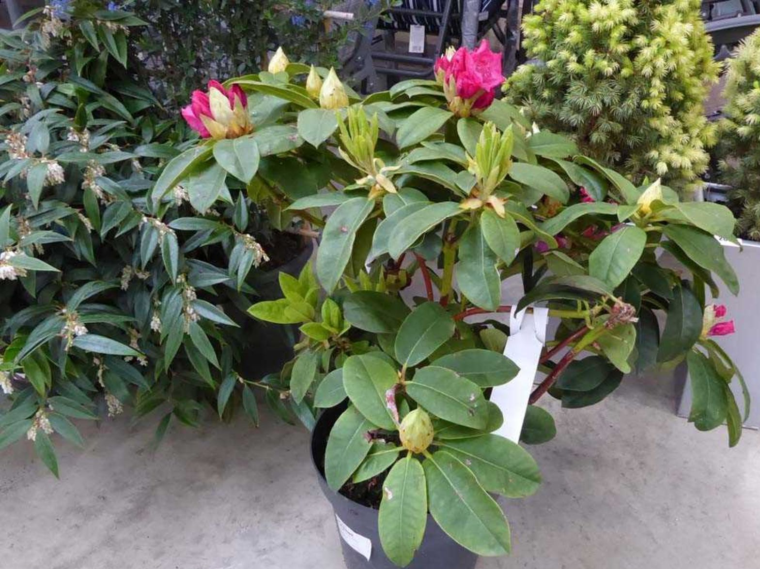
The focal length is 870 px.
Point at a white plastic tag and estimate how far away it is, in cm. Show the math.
Position in the image: (527, 365)
Endpoints: (506, 438), (533, 307)
Span in the image = sqrt((533 - 506)**2 + (438 - 307)**2) = 134 px
Real span ~ 15.9 cm
Distance = focal length * real span / span in the image = 870 * 15.9 / 134 = 103.2 cm
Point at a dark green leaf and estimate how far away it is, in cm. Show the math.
Position in the image: (403, 511)
Endpoints: (397, 565), (407, 457)
Span in the image = sqrt((407 - 397)**2 + (565 - 457)**2) = 108 px
Real span ~ 11.8 cm
Distance = focal length * real span / span in the image = 870 * 11.8 / 108 = 95.1 cm
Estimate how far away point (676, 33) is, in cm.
133.3
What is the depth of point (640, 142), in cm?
146.1
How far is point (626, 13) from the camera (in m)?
1.308
